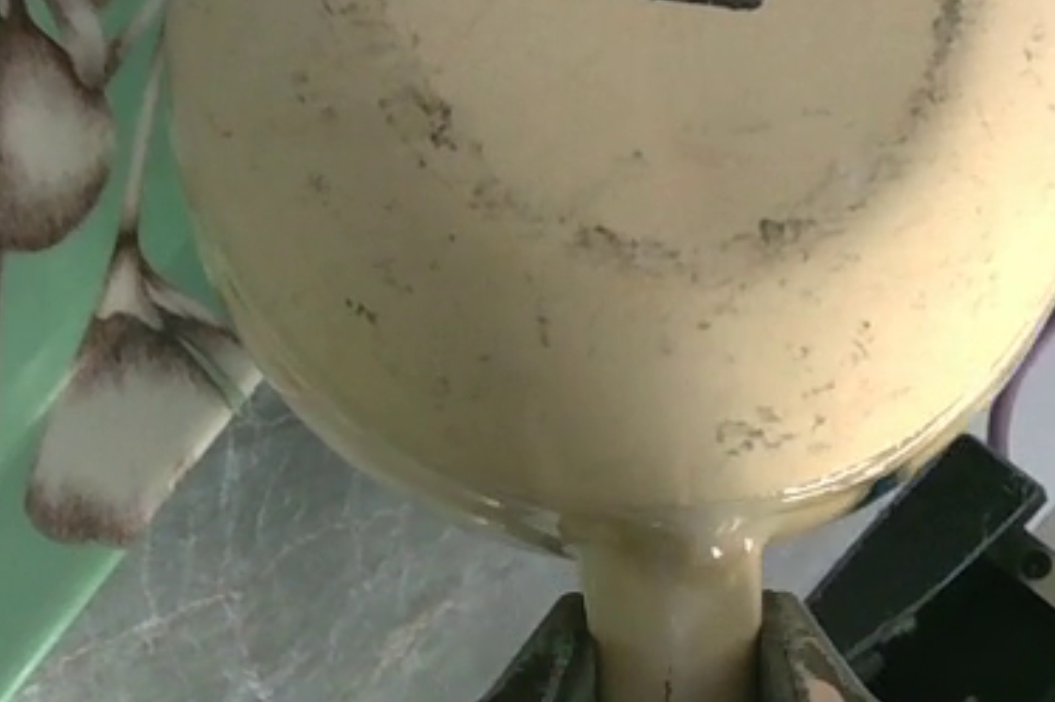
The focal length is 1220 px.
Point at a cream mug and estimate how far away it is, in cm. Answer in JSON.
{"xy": [636, 46], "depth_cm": 10.2}
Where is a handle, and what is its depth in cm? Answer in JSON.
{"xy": [669, 590], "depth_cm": 12.2}
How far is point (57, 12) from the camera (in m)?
0.144
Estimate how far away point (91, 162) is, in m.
0.156
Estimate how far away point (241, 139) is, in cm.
11.0
